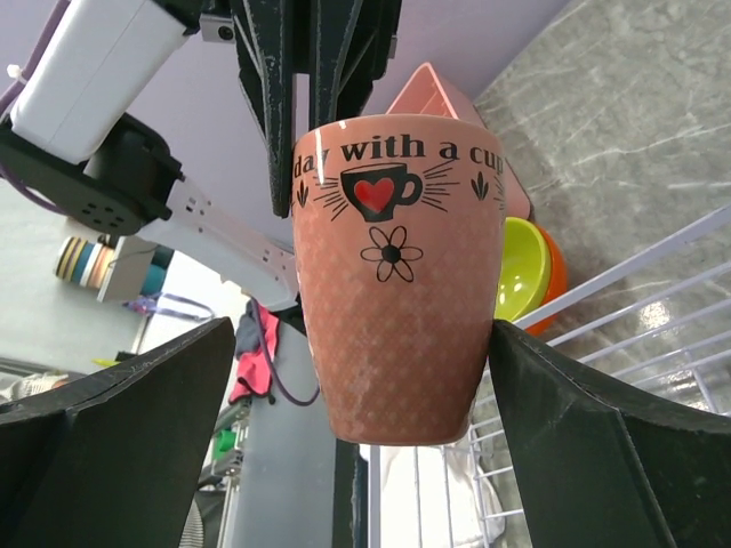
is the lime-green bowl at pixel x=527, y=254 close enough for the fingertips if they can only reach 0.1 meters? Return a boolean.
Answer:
false
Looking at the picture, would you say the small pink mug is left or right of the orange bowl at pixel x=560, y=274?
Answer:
left
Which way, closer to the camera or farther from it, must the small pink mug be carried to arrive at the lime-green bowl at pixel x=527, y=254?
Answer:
farther
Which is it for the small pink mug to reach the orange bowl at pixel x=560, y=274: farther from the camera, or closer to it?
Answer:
farther
